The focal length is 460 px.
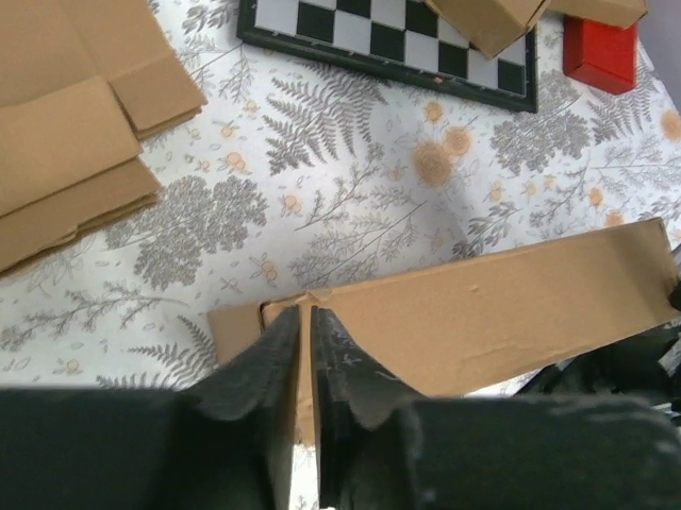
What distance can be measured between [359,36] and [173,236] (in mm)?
247

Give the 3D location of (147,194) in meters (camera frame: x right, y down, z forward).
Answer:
(-0.132, -0.041, 0.304)

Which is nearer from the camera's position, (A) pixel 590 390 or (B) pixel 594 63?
(A) pixel 590 390

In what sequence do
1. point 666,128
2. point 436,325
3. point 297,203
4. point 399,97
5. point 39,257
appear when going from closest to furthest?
1. point 436,325
2. point 39,257
3. point 297,203
4. point 399,97
5. point 666,128

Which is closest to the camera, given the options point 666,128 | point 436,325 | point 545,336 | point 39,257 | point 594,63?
point 436,325

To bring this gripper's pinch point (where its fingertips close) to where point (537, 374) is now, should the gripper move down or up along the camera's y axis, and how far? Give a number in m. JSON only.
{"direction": "down", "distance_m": 0.101}

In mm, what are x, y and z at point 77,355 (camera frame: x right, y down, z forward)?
(-191, 73, 317)

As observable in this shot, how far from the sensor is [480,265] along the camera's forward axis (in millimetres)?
233

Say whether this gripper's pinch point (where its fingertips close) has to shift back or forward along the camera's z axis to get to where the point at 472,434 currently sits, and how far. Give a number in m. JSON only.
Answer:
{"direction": "back", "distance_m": 0.117}

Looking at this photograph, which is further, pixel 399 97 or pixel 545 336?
pixel 399 97

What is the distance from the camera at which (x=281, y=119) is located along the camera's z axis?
403 mm

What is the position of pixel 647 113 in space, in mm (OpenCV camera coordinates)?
(378, -175, 589)

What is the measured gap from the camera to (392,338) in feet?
0.68

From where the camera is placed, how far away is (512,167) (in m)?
0.49

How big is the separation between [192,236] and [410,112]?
0.801 feet

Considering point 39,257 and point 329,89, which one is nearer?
point 39,257

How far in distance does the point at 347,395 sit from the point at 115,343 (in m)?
0.31

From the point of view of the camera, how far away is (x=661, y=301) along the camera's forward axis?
278 mm

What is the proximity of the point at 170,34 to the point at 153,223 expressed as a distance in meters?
0.16

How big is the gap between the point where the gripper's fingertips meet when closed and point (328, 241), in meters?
0.26

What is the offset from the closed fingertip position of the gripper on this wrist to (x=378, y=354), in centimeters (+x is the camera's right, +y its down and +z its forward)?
(2.9, 2.4, 5.5)

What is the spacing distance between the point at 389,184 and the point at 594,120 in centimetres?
28.8

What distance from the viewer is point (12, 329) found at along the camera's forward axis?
303 mm

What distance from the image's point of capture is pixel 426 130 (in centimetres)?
45.9

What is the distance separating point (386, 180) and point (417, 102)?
0.299 feet

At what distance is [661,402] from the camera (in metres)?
0.44

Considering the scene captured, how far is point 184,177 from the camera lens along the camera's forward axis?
0.36 meters
